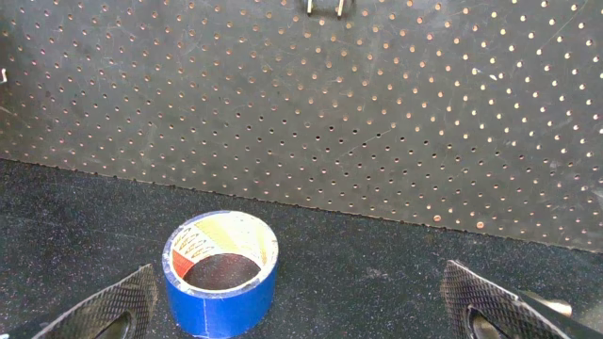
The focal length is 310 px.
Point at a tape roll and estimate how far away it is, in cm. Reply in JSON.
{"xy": [217, 314], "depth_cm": 21.1}
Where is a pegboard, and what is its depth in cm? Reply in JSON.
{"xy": [405, 111], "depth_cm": 31.9}
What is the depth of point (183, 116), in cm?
34.7
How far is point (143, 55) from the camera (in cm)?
32.3
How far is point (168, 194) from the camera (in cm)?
37.2
